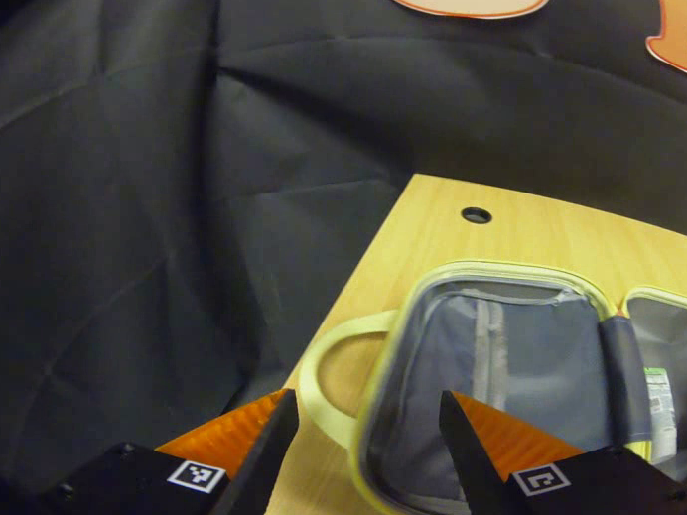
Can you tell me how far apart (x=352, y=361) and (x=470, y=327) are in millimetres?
128

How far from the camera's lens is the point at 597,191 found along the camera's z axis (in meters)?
0.478

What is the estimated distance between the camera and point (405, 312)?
1.007 ft

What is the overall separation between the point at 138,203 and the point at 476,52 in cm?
66.3

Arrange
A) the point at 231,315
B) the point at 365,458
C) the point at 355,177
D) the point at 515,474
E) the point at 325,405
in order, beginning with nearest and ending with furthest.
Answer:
the point at 515,474 < the point at 365,458 < the point at 325,405 < the point at 355,177 < the point at 231,315

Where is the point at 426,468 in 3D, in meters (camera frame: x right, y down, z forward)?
(0.060, 0.189, 0.191)

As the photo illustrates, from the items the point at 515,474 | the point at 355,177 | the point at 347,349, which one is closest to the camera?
the point at 515,474

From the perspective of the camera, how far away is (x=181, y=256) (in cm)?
62.0

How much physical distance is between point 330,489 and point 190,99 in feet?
2.251

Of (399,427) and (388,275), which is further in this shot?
(388,275)

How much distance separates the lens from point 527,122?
453 mm

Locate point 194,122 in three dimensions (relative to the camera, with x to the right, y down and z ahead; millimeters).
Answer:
(-297, -296, 520)

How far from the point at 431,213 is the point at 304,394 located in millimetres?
409

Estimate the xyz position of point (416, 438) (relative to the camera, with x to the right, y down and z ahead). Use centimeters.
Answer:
(5.6, 16.8, 21.6)

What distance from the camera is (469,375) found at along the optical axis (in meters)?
0.261

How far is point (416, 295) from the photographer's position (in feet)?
1.060

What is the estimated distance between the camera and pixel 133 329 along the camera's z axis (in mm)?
547

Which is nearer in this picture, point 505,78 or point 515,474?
point 515,474

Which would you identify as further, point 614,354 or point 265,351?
point 265,351

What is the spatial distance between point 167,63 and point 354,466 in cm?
68.9

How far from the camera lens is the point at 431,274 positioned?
342 millimetres

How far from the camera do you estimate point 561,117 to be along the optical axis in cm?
41.0

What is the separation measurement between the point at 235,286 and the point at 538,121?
80.2 cm
